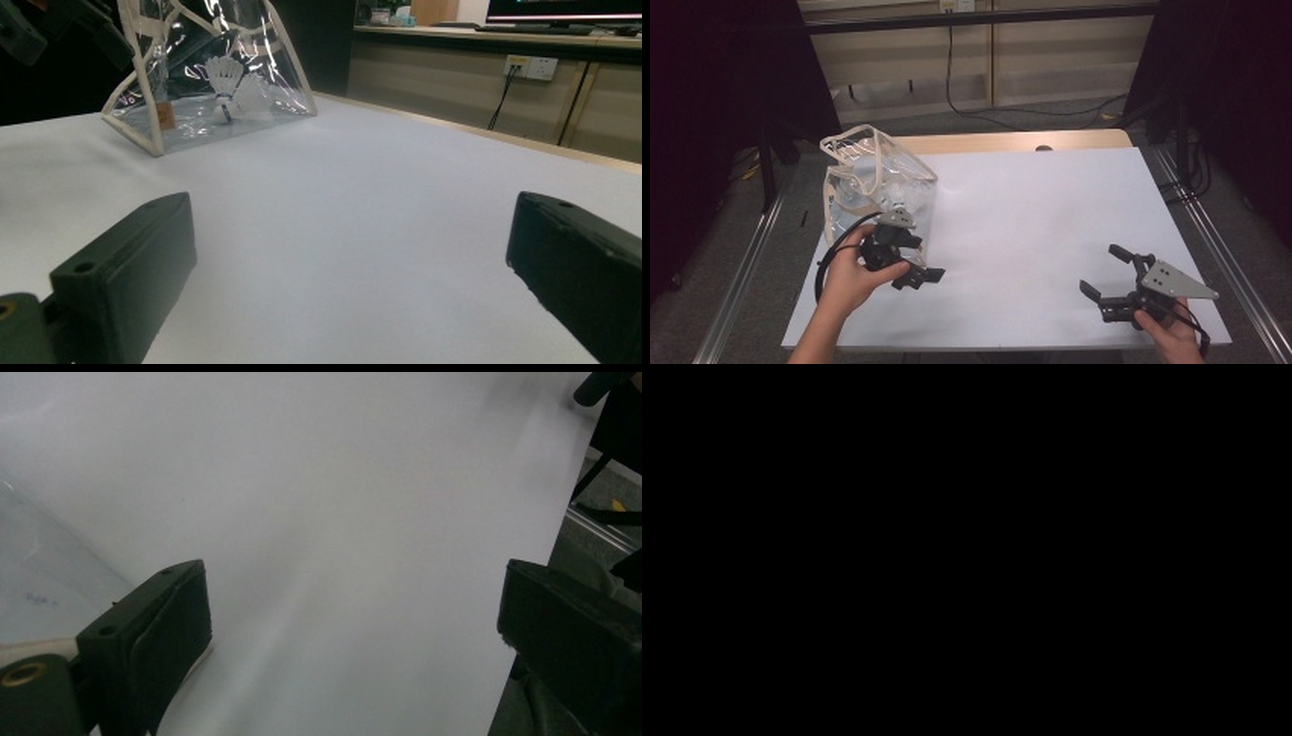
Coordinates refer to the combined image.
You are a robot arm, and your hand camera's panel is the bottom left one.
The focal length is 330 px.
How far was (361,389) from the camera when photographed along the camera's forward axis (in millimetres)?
299

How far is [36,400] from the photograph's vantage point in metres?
0.23

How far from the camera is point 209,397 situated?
10.30 inches

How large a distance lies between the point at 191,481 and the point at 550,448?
32.9 cm

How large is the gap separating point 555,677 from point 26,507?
10.52 inches

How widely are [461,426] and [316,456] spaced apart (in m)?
0.15

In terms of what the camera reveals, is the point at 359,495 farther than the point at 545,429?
No

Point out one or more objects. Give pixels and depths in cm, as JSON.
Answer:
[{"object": "white sheet", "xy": [341, 509], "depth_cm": 24.3}]

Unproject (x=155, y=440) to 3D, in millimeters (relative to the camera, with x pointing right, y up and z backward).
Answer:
(-120, 82, -235)

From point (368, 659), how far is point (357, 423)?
194 mm

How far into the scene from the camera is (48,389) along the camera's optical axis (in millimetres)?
235

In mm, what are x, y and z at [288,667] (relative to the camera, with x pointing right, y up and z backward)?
(-19, -66, -192)

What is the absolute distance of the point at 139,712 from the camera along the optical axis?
0.199 ft

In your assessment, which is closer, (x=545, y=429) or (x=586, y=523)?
(x=545, y=429)

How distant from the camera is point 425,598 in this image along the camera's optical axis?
0.745 feet

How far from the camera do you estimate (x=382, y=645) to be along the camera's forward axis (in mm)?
208

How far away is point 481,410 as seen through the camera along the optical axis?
31.9cm

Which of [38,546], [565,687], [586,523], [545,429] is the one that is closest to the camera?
[565,687]
